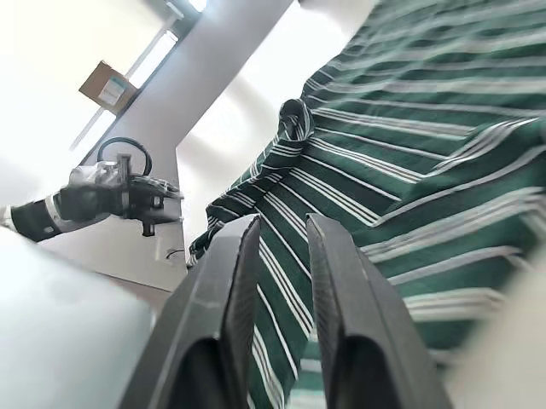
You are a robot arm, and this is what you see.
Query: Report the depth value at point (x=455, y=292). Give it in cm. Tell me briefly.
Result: About 12.3 cm.
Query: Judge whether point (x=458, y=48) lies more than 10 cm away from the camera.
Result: yep
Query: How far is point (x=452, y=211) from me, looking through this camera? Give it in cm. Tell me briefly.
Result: 14.0 cm.
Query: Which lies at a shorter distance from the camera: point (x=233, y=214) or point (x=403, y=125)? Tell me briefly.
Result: Point (x=403, y=125), it seems.
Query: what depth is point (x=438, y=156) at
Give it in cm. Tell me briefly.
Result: 17.2 cm from the camera.
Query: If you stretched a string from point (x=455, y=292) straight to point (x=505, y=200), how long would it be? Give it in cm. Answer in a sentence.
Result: I'd say 5.1 cm.
